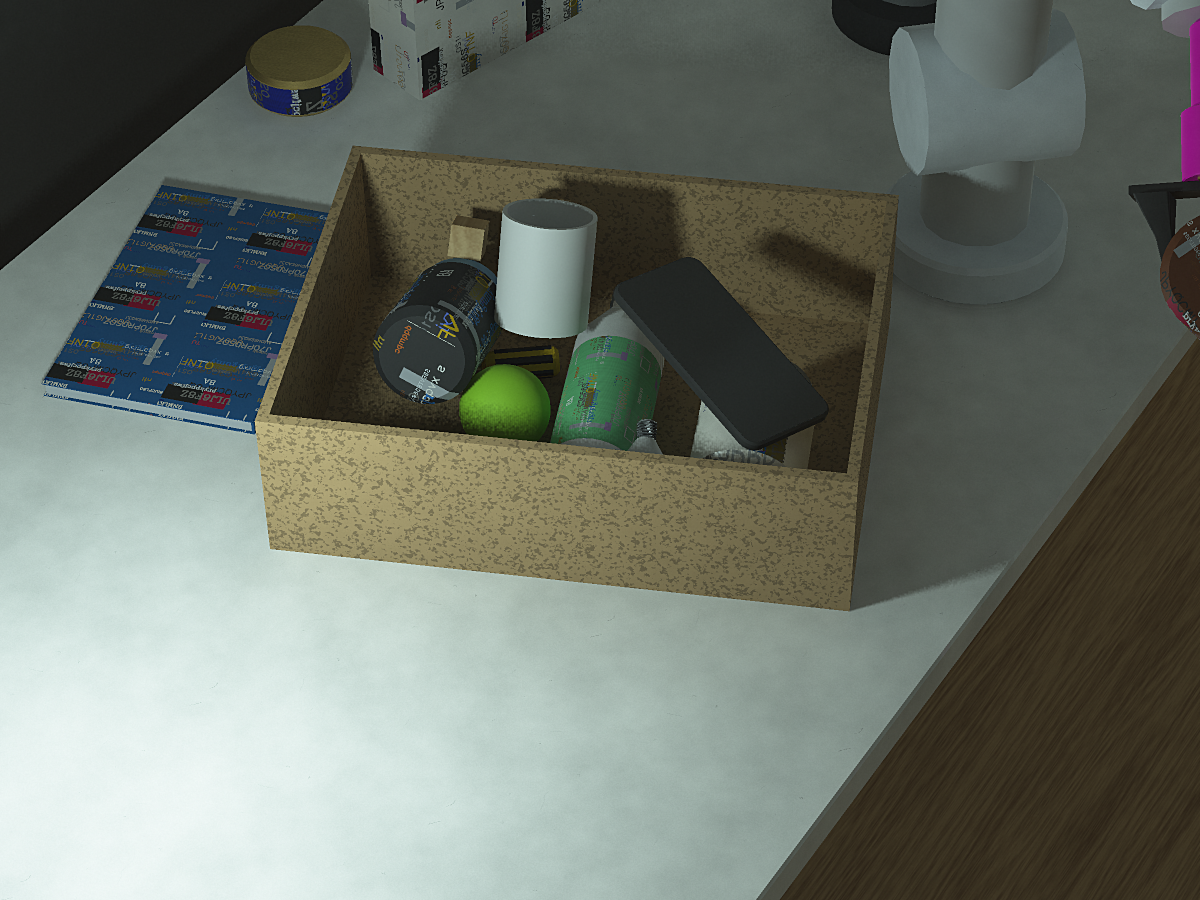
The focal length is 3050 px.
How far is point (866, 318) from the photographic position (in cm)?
226.0

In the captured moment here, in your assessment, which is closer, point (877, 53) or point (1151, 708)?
point (877, 53)

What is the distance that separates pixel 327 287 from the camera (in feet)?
7.096

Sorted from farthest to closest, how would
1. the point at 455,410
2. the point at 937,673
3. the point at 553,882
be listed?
the point at 455,410 > the point at 937,673 > the point at 553,882

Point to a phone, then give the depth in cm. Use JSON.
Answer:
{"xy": [721, 353], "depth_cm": 208.7}

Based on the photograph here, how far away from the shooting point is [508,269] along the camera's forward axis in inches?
83.92

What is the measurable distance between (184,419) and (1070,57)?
2.251ft

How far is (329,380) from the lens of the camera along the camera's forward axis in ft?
7.220

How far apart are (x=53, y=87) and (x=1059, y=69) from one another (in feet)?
2.760

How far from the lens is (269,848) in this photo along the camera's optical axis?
1.911 meters

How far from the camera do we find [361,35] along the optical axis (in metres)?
2.539

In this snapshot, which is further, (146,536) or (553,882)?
(146,536)

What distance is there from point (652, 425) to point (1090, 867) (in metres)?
1.131

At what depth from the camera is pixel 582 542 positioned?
80.69 inches

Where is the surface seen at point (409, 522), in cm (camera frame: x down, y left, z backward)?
(4.9, 12.9, -206.3)

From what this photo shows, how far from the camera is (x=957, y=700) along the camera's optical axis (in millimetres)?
3184

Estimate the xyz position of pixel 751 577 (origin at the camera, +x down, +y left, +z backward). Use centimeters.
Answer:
(8.5, -10.2, -204.7)

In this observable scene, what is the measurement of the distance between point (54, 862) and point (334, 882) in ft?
0.580

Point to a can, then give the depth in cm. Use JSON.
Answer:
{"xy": [299, 71], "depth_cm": 244.5}
